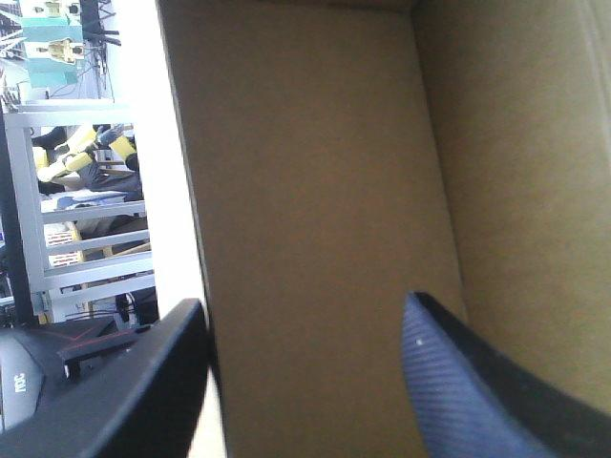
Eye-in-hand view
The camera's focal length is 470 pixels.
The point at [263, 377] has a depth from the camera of thirteen centimetres.
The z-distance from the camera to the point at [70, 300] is one hundred sixty centimetres.
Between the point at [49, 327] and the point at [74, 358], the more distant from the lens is the point at [49, 327].
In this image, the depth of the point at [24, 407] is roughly one hundred fourteen centimetres.
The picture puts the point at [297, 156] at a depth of fourteen centimetres.
